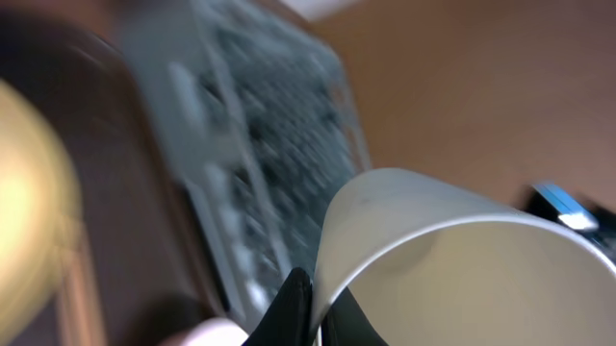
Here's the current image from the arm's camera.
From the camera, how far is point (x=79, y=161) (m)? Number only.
0.239

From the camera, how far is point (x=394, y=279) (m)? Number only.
0.143

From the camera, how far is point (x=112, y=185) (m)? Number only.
0.259

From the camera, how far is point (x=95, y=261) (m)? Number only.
0.234

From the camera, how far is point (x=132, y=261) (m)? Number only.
0.261

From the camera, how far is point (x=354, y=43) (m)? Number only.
0.857

